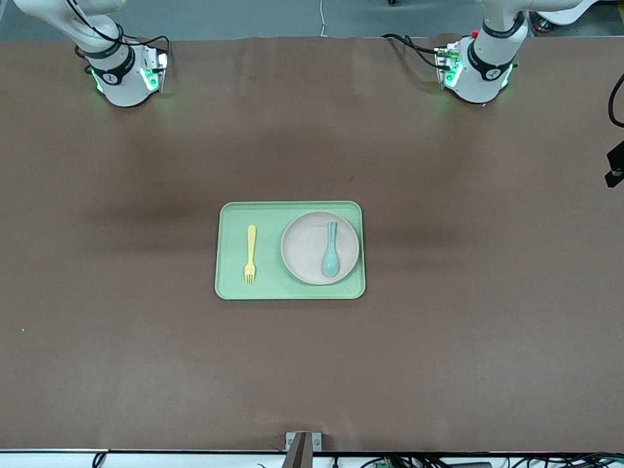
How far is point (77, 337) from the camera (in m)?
1.062
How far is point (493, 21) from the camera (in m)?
1.041
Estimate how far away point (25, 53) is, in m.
1.374
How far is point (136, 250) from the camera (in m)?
1.143
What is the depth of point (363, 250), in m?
1.112
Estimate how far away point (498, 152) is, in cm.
122.3
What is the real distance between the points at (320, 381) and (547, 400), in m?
0.524
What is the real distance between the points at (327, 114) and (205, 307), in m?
0.656
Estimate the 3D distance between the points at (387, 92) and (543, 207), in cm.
55.1
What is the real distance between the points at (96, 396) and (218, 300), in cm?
35.4
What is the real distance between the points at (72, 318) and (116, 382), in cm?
20.3
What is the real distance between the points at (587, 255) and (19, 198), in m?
1.548
